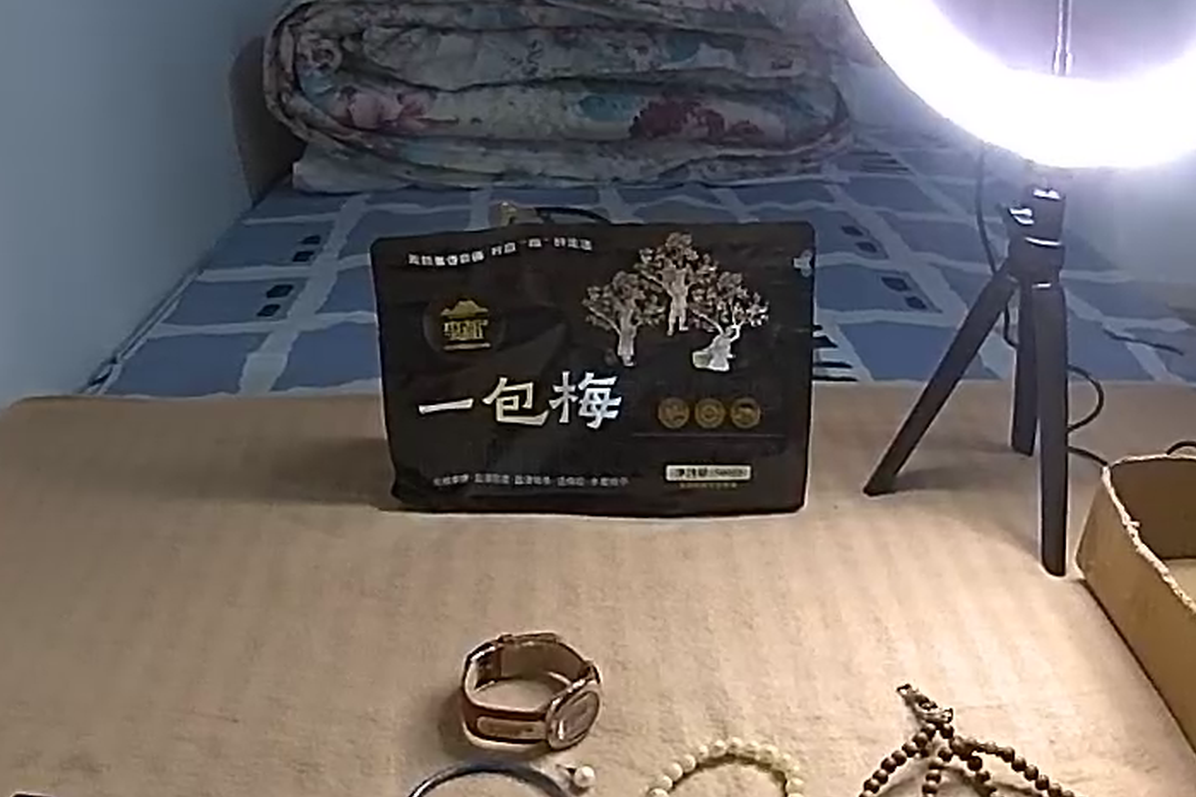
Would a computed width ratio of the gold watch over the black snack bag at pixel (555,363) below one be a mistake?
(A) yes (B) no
(B)
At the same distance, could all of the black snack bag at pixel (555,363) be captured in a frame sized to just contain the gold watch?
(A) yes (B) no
(B)
